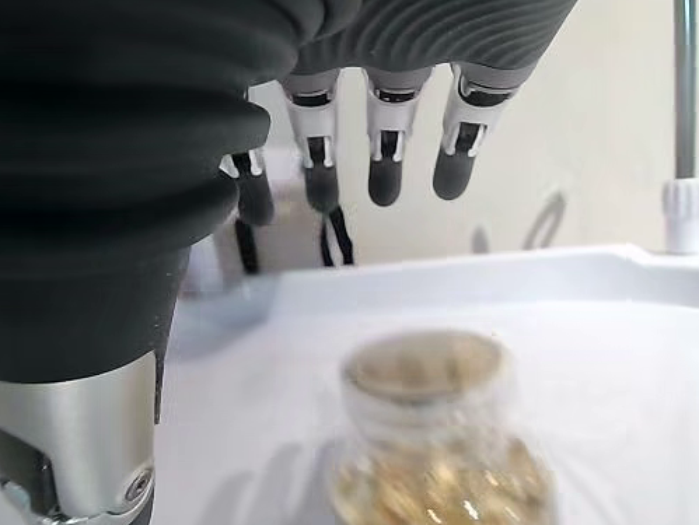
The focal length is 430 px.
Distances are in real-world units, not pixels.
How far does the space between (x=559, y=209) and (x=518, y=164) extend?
85 millimetres

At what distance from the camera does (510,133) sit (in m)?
0.596

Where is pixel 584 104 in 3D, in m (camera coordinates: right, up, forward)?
(0.310, 0.207, 0.564)

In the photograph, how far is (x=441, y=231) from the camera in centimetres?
65.6

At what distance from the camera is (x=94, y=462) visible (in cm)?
6.9

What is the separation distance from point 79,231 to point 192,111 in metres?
0.021

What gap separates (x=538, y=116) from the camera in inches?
22.91

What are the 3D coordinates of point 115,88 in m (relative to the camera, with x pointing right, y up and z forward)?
(-0.026, 0.019, 0.048)

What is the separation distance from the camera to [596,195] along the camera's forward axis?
0.587 meters

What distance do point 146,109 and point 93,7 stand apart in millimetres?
11

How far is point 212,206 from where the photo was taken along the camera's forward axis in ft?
0.206

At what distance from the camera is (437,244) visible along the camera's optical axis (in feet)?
2.174

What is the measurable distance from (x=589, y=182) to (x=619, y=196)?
0.044 metres

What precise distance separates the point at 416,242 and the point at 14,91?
2.111ft

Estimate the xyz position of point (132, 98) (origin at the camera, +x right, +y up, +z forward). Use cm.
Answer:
(-2.5, 1.9, 5.0)

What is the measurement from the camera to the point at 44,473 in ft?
0.217

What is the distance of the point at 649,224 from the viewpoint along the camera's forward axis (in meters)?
0.578

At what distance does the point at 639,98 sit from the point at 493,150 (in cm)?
18.3
